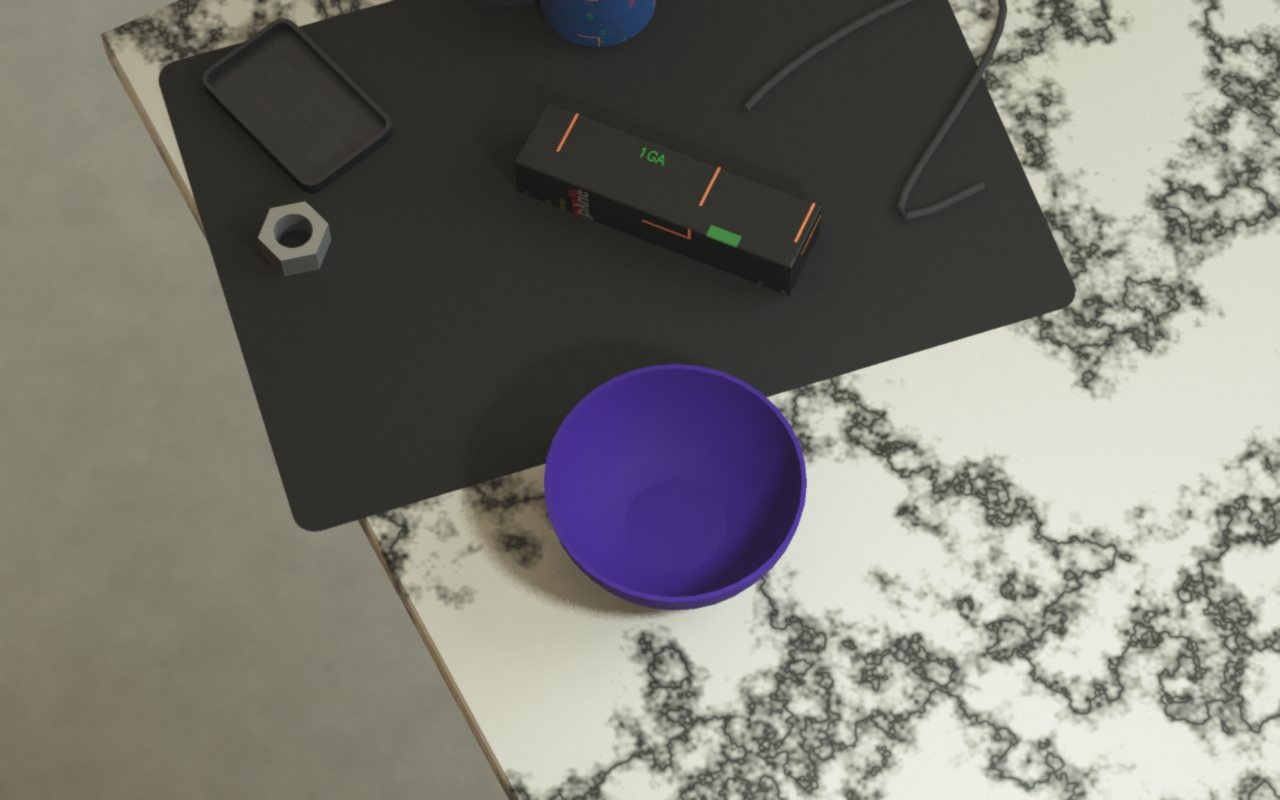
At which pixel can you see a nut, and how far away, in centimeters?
(288,223), 205.4 centimeters

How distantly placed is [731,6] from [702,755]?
519 millimetres

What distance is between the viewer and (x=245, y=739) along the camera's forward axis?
283.9 centimetres

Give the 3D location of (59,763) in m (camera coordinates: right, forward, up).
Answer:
(-0.502, 2.831, -0.314)

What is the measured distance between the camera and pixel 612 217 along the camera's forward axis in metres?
2.048

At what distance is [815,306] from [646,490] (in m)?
0.165

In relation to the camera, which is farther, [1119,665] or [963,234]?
[963,234]

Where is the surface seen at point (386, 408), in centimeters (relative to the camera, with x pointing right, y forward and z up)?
(-15.5, 200.5, -0.5)

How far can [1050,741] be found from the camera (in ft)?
6.242

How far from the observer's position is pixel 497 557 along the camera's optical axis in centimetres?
195.9

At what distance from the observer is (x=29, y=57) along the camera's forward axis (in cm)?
315.9

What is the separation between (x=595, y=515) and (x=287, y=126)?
1.124 ft

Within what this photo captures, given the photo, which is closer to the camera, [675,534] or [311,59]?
[675,534]

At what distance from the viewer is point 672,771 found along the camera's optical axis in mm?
1897

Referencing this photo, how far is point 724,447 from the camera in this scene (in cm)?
197.1

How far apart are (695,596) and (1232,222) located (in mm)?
447

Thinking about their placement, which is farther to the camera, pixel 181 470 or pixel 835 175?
pixel 181 470

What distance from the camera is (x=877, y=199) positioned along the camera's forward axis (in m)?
2.068
